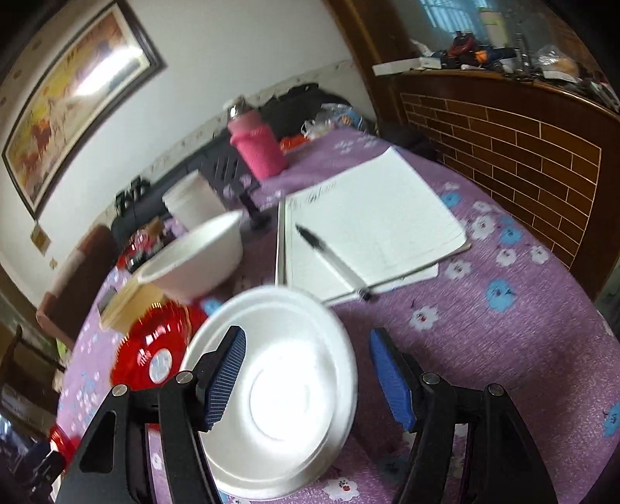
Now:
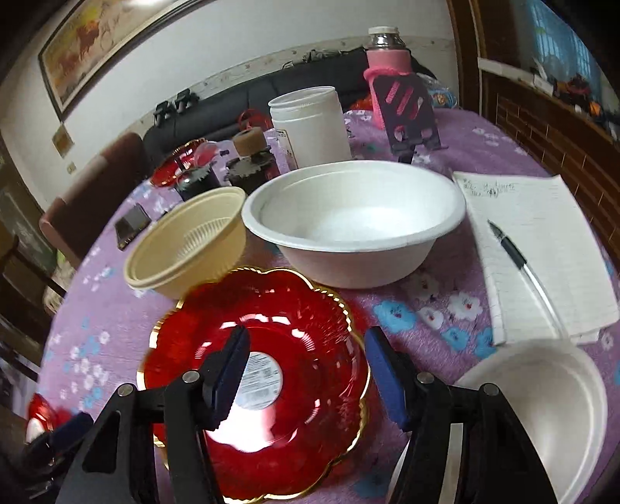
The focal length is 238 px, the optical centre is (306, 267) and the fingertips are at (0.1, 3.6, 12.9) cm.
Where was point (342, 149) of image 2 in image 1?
[217, 212]
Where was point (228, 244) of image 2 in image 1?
[146, 293]
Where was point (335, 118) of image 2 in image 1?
[203, 194]
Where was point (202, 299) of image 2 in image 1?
[137, 330]
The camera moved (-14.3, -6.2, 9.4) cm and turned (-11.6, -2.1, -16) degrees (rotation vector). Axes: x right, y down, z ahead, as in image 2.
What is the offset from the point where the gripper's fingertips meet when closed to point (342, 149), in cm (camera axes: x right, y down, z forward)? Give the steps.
Same point in image 1: (217, 212)
Lens distortion: too large to triangulate
Depth by eye ≈ 26.0 cm
Right of the camera ≈ 4.4 cm
Down from the camera ≈ -14.1 cm
From the fingertips = (right, down, depth) − fingertips = (4.4, -14.1, 26.0) − (0.1, 3.6, 12.9) = (4.3, -17.7, 13.1) cm
Between the fingers? no
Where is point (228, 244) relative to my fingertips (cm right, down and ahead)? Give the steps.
Same point in image 1: (146, 293)
Lens distortion: too large to triangulate
Depth by eye ≈ 18.6 cm
Right of the camera ≈ -6.4 cm
Down from the camera ≈ -1.9 cm
From the fingertips = (right, down, depth) − fingertips = (-6.4, -1.9, 18.6) − (0.1, 3.6, 12.9) = (-6.5, -5.5, 5.7) cm
Between the fingers? no
